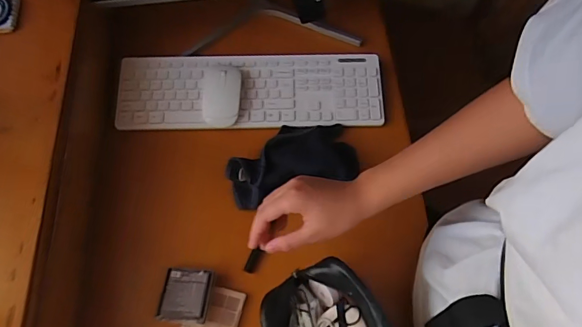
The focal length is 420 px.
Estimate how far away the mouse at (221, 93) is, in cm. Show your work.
Edges: (223, 65), (219, 128)
True size: about 10.2 cm
Size in pixels = sqrt((223 - 219)^2 + (128 - 65)^2) = 63 px
Depth = focal length * true size / size in pixels = 420 * 10.2 / 63 = 68.0 cm
